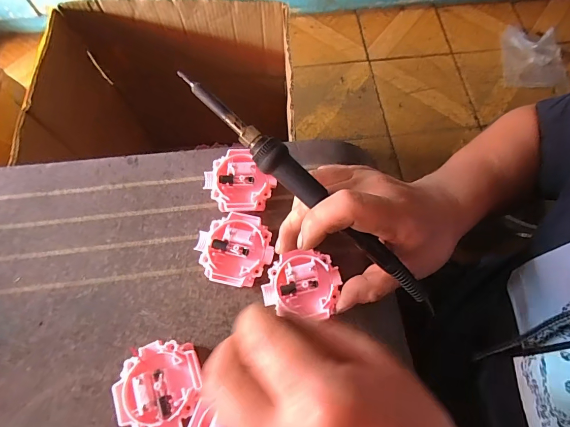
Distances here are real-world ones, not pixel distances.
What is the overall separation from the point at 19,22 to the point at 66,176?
1.237m

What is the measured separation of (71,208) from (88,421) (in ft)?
0.496

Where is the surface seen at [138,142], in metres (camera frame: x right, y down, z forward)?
(-0.381, -0.189, 0.941)

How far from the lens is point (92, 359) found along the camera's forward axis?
256mm

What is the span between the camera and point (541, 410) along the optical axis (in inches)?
9.73

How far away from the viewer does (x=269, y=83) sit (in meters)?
0.808

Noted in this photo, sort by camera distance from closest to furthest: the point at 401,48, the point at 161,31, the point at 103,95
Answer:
the point at 161,31, the point at 103,95, the point at 401,48

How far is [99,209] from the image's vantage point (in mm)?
290

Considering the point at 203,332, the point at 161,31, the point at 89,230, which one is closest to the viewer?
the point at 203,332

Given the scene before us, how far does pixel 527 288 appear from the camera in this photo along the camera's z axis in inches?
10.47

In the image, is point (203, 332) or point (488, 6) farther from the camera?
point (488, 6)

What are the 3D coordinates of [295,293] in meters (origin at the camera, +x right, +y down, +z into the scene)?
(0.009, 0.056, 0.251)

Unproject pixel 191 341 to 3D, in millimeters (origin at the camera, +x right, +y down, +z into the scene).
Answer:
(-64, 88, 256)

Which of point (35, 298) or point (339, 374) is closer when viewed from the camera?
point (339, 374)

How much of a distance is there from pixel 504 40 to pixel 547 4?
322mm

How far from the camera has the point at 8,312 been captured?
268 mm

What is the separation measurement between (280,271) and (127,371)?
11.5cm

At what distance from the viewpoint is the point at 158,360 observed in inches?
9.61

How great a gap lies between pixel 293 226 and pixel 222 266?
62 mm

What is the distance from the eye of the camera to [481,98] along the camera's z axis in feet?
3.630

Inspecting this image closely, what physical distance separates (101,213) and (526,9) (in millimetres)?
1671

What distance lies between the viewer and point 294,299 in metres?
0.250

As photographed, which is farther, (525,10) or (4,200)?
(525,10)
